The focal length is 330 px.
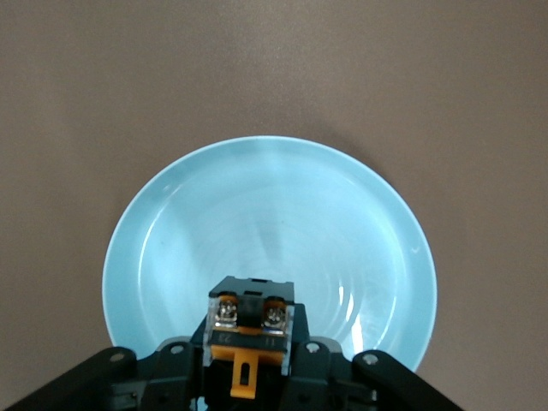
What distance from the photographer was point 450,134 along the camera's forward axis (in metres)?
0.188

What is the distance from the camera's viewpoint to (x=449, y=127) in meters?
0.187

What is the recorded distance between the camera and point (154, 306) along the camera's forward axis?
0.202 m

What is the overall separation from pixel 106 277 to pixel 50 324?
6.9 cm

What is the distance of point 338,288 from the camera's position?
19.7 cm

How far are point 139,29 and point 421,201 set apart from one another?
18.7 cm

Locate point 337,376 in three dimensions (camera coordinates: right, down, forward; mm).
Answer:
(20, 55, 108)

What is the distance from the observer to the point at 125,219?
17.9 centimetres

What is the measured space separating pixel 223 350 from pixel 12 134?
18.3 cm

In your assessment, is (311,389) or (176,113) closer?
(311,389)

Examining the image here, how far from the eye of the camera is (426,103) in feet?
0.608

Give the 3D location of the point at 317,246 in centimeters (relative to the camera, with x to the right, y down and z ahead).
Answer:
(2.4, 2.2, 19.4)

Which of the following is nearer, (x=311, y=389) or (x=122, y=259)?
(x=311, y=389)

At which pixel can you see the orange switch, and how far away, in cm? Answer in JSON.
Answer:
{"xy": [250, 329], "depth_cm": 11.2}

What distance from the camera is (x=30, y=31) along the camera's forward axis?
182mm

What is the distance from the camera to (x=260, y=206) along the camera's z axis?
0.191 metres

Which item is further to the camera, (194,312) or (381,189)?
(194,312)

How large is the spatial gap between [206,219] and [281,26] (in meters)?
0.114
